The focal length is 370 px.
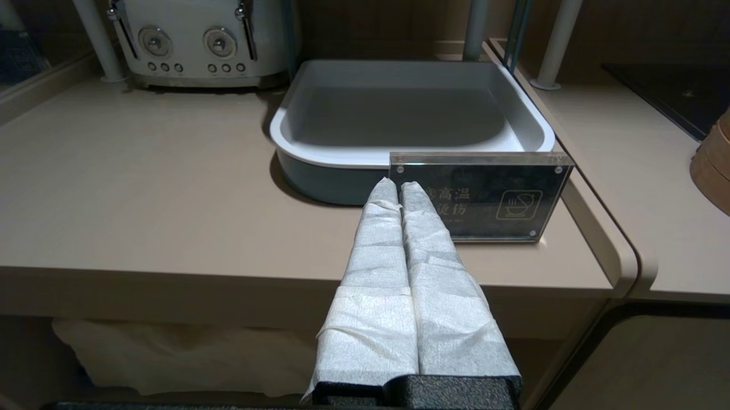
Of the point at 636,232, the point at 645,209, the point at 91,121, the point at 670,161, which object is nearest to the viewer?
the point at 636,232

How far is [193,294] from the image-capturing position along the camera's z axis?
35.2 cm

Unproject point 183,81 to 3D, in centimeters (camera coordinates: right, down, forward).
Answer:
(-30.5, -21.7, 62.0)

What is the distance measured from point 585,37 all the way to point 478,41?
29.7cm

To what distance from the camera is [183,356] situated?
478mm

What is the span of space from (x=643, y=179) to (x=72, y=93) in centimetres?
86.6

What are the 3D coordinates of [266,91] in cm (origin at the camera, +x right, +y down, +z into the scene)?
(-16.7, -20.0, 62.1)

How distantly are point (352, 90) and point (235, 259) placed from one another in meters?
0.377

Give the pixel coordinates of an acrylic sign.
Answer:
(479, 199)

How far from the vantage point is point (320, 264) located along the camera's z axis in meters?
0.339

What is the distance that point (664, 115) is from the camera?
1.812 ft

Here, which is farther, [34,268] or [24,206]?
[24,206]

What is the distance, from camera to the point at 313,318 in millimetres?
364

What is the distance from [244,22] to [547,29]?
0.589 m

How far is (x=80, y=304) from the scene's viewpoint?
1.223 feet

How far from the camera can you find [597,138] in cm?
50.6

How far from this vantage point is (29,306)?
380 millimetres

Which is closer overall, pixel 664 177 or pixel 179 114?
pixel 664 177
